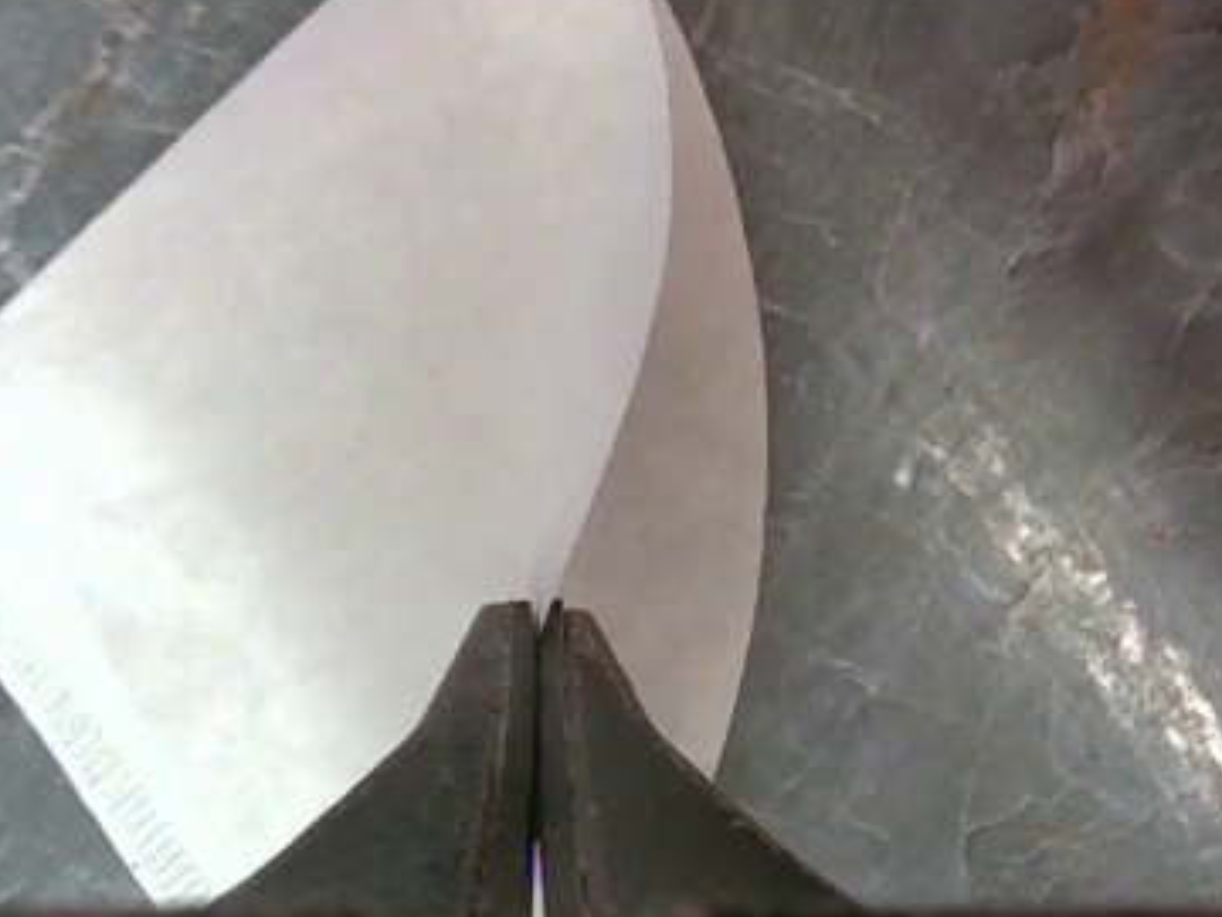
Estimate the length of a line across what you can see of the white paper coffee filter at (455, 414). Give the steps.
True span ≈ 10.7 cm
Opposite edges: (35, 724), (738, 207)
Span in the image = √((738 − 35)² + (724 − 207)²) = 873 px
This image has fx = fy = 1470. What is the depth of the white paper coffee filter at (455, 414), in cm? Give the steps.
Distance = focal length × true span / span in the image = 1470 × 10.7 / 873 = 18.0 cm
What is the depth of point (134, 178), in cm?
17.8
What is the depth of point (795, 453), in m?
0.17
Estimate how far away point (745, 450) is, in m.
0.17
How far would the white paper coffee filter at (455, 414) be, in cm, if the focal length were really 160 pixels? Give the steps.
Distance = focal length × true span / span in the image = 160 × 10.7 / 873 = 2.0 cm
